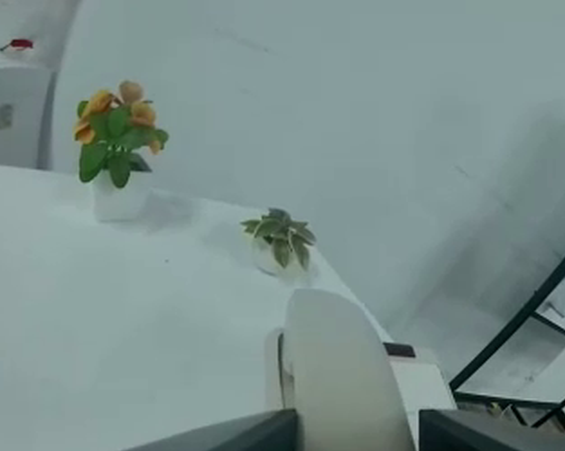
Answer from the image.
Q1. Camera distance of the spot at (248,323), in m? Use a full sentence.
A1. The distance from the camera to the spot at (248,323) is 0.259 metres.

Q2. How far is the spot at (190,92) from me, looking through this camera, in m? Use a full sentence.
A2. The spot at (190,92) appears at a camera distance of 0.723 metres.

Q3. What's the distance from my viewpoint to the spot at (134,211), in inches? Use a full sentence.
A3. The distance from the camera to the spot at (134,211) is 12.8 inches.

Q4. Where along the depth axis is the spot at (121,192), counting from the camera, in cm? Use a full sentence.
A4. Seen from the camera, the spot at (121,192) lies at a depth of 29.4 centimetres.

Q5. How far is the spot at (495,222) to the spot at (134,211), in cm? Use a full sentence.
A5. The segment joining the spot at (495,222) and the spot at (134,211) has a length of 104.9 centimetres.

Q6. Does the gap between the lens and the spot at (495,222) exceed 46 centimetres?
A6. Yes

